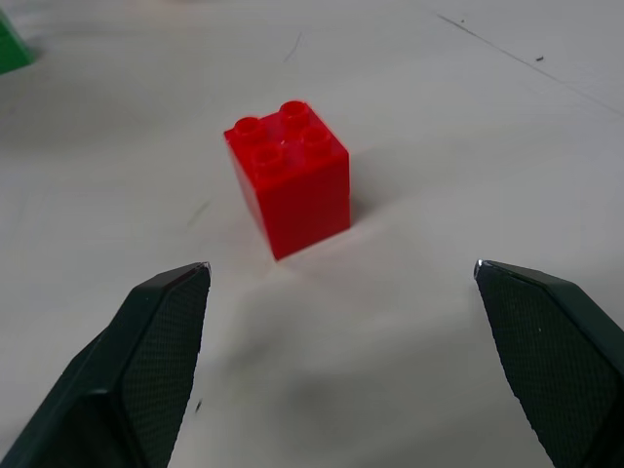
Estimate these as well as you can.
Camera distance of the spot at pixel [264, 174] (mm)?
118

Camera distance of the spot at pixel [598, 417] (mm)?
60

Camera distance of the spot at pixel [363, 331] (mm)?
119

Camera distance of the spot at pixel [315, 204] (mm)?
129

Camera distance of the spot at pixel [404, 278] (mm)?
129

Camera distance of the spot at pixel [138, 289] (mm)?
76

